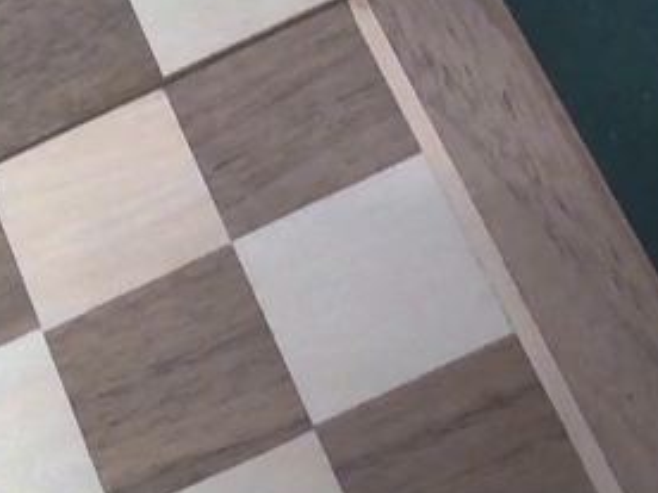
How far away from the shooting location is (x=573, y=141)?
0.446 ft

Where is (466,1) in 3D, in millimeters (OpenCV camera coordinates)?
(21, -36, 145)

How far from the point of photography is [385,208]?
136mm

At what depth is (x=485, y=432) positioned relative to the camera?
12.4 centimetres

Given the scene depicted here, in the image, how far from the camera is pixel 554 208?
0.435ft

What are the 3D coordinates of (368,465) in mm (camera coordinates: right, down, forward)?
(5, 30, 124)

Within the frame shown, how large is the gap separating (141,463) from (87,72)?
0.062 meters

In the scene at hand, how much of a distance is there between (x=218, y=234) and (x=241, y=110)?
20 mm

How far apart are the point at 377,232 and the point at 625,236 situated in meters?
0.035

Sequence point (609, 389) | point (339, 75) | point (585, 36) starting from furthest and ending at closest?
point (585, 36), point (339, 75), point (609, 389)

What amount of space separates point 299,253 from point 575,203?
40mm

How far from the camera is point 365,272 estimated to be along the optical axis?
133 mm

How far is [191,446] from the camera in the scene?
5.04 inches

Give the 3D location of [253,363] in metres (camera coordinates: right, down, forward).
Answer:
(-0.011, 0.017, 0.131)

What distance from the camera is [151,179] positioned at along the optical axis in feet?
0.466

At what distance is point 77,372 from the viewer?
13.3 centimetres

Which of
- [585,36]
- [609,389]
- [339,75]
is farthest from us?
[585,36]

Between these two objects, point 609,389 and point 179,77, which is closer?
point 609,389

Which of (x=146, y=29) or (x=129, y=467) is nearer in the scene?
(x=129, y=467)

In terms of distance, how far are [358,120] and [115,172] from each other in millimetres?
37

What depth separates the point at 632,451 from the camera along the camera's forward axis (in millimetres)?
120

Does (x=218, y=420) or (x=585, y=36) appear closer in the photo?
(x=218, y=420)

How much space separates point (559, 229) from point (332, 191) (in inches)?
1.29
